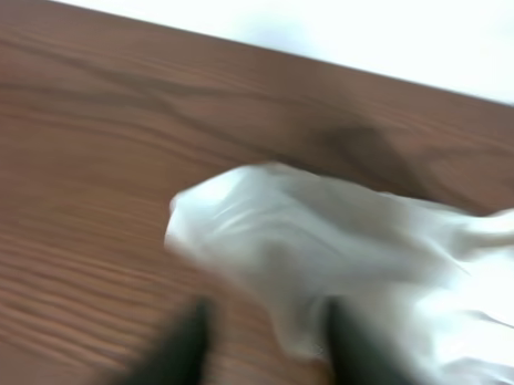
What is the distance that the fingertips are from the garment at pixel [450, 278]? No need to be exact.
Answer: The separation between the fingertips and the garment at pixel [450, 278] measures 11 inches.
